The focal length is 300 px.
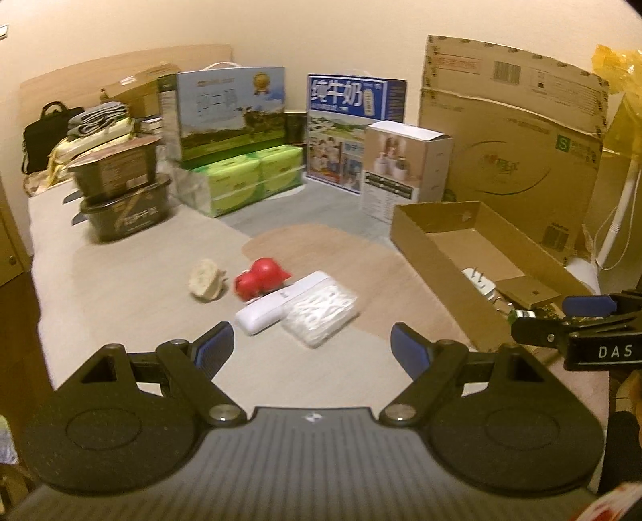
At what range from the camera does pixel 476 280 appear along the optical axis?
370mm

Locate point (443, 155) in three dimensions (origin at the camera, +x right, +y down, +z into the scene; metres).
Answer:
(0.248, -0.187, 0.510)

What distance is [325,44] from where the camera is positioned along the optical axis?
3.989ft

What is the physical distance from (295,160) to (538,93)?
54.8 centimetres

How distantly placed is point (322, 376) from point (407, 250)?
10.17 inches

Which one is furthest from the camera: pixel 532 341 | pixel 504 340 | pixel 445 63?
pixel 445 63

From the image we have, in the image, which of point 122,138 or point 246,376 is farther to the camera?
point 122,138

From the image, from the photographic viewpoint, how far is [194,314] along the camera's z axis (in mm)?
353

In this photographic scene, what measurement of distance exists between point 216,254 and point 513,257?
1.714 feet

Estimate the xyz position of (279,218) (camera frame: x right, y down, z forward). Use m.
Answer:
(-0.064, -0.067, 0.571)

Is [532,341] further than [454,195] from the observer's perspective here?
No

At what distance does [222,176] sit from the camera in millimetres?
537

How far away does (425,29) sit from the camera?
0.891 m

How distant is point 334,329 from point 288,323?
54mm

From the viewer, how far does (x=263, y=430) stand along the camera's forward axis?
54 millimetres

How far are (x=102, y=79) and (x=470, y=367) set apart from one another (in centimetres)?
170.2

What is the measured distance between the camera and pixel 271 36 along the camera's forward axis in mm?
1366

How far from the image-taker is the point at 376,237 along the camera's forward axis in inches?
20.70

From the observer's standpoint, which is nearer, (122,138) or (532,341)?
(532,341)

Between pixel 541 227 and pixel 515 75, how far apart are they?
0.299 metres

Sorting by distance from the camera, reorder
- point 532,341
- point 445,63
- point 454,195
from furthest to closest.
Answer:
point 454,195
point 445,63
point 532,341

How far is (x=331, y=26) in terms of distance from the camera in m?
1.143

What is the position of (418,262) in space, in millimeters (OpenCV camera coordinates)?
(158, 14, 431)
